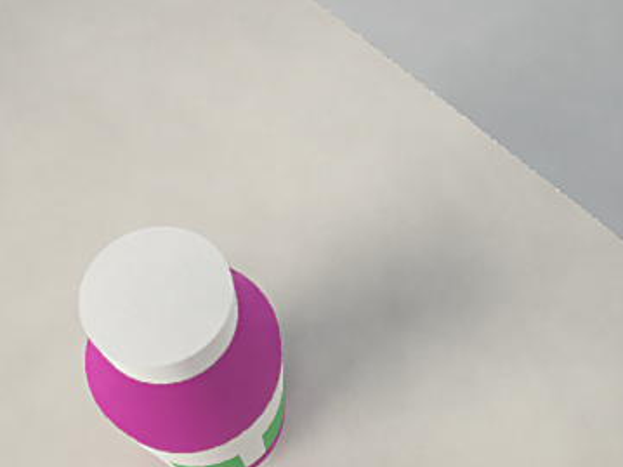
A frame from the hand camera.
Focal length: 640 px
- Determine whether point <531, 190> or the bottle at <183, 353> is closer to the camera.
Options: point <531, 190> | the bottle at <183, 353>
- the bottle at <183, 353>
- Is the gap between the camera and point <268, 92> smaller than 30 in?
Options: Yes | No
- Yes
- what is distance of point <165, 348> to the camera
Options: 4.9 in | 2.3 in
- 4.9 in
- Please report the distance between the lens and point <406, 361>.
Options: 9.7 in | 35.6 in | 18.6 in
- 9.7 in
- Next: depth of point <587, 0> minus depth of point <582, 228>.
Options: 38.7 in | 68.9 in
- 38.7 in
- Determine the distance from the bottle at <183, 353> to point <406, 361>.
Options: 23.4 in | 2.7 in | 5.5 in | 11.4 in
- 5.5 in
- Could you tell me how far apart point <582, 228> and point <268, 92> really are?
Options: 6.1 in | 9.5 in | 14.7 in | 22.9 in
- 6.1 in
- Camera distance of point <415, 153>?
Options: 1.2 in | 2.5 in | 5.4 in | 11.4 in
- 11.4 in
